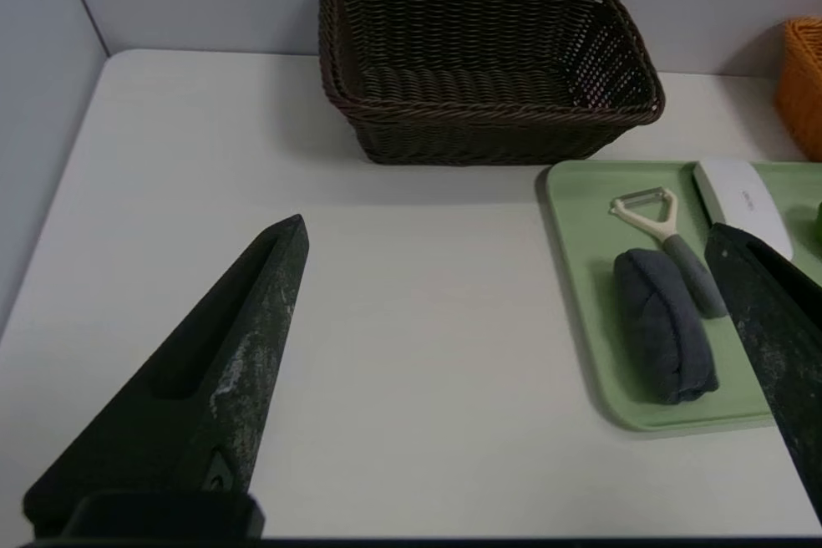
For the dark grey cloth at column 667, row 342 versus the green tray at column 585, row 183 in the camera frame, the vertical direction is down.
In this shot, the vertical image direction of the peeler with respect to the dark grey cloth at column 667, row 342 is up.
